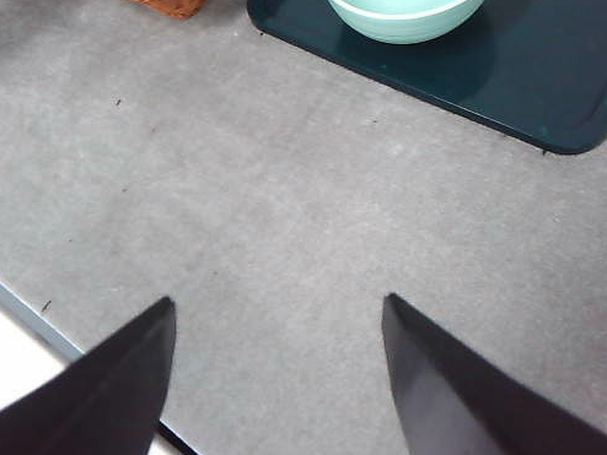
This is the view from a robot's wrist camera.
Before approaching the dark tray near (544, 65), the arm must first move 16.8 cm right and 1.3 cm up.
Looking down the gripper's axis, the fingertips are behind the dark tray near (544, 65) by 24.8 cm.
